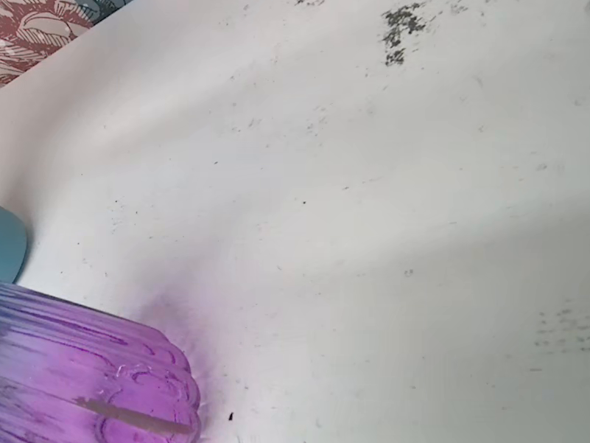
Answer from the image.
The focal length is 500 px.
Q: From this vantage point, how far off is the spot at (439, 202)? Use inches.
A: 11.3 in
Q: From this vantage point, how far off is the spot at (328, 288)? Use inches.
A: 11.3 in
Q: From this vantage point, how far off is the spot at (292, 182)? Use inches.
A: 13.1 in
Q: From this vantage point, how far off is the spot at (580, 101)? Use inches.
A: 11.2 in
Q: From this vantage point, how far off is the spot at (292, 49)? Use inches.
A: 15.4 in
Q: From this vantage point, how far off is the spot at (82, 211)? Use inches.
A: 16.2 in
